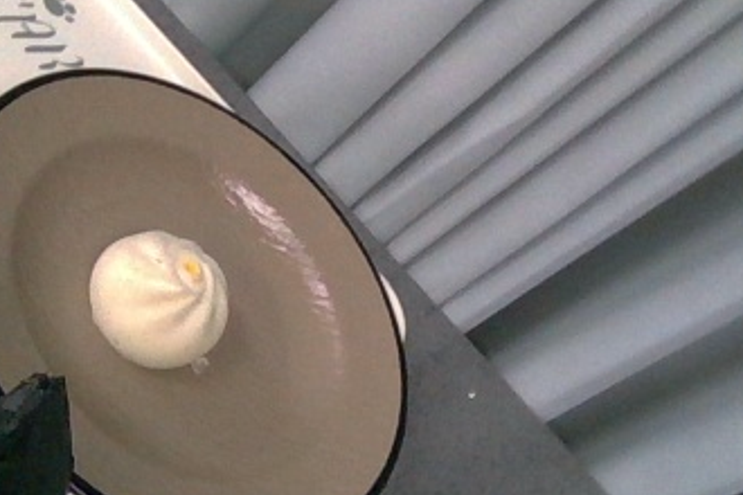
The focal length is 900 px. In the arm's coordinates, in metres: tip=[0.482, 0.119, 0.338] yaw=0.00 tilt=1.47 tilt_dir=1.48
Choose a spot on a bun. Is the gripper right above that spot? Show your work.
Bun: at (163, 302)
Going straight down, the gripper lands: below the image
Offset right in the image ≈ 0.040 m
Offset up in the image ≈ 0.170 m
Image right, in the arm's axes = (cos(yaw), sin(yaw)) = (cos(0.00), sin(0.00)) = (1.000, 0.000)
Image up, in the arm's axes = (-sin(yaw), cos(yaw)) = (0.000, 1.000)
Move = offset right × image right + offset up × image up = 0.040 × (1.000, 0.000) + 0.170 × (0.000, 1.000) = (0.040, 0.170) m
New position = tip + move = (0.482, 0.119) + (0.040, 0.170) = (0.522, 0.289) m
Distance to move = √(0.040² + 0.170²) = 0.175 m
Lined up (within 0.02 m)? 0.175 ≥ 0.02, so no
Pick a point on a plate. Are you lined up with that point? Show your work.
Plate: at (278, 406)
Going straight down, the gripper lands: below the image
Offset right in the image ≈ 0.111 m
Offset up in the image ≈ 0.176 m
Image right, in the arm's axes = (cos(yaw), sin(yaw)) = (cos(0.00), sin(0.00)) = (1.000, 0.000)
Image up, in the arm's axes = (-sin(yaw), cos(yaw)) = (0.000, 1.000)
Move = offset right × image right + offset up × image up = 0.111 × (1.000, 0.000) + 0.176 × (0.000, 1.000) = (0.111, 0.176) m
New position = tip + move = (0.482, 0.119) + (0.111, 0.176) = (0.593, 0.295) m
Distance to move = √(0.111² + 0.176²) = 0.208 m
Lined up (within 0.02 m)? 0.208 ≥ 0.02, so no
